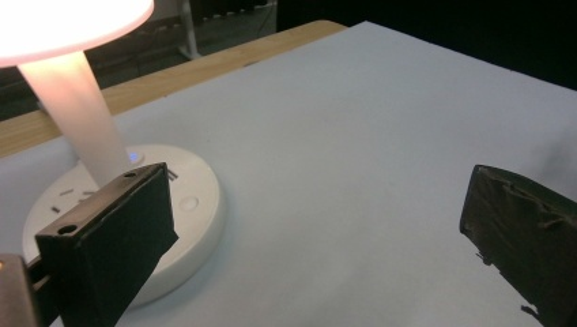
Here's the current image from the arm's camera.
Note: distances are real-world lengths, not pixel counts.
Between the spot at (325, 47) and the spot at (272, 150), the distance is 25 cm.
In terms of distance to the camera, between the spot at (418, 23) and the spot at (357, 90) the larger belongs to the spot at (418, 23).
Straight-line distance, the spot at (325, 42) to the spot at (357, 90): 14 cm.
The Euclidean distance from the spot at (373, 252) to the spot at (418, 23) measures 83 cm.
The spot at (325, 47) appears at a camera distance of 45 cm.
From the camera's viewpoint, the farther of the spot at (272, 150) and the spot at (475, 21) is the spot at (475, 21).
